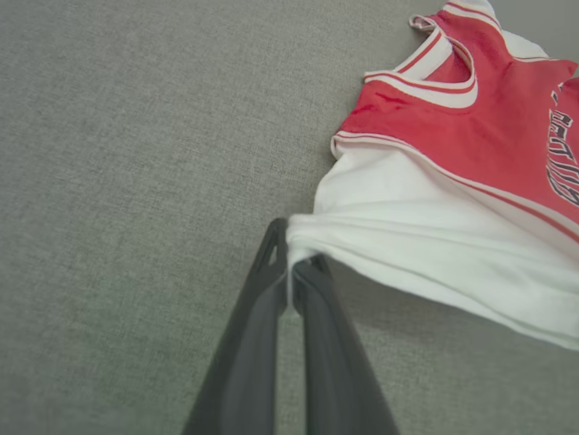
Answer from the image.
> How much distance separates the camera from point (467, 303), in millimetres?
Approx. 145 mm
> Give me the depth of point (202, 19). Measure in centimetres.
Approx. 20 cm
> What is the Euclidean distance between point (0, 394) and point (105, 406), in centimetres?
Approx. 4 cm
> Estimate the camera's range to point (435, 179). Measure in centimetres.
Approx. 18 cm
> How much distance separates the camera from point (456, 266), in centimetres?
Approx. 15 cm
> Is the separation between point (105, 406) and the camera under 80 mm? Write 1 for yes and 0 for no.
0
